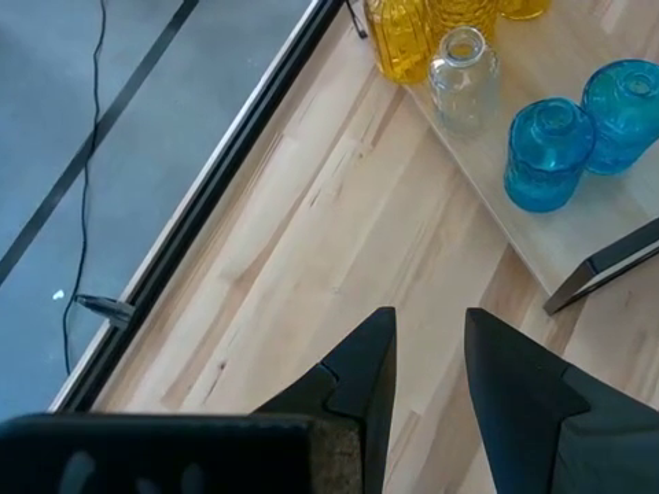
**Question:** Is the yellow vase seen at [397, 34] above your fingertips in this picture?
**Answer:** Yes.

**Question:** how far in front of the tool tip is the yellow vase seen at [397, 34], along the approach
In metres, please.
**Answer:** The yellow vase seen at [397, 34] is 0.358 metres ahead.

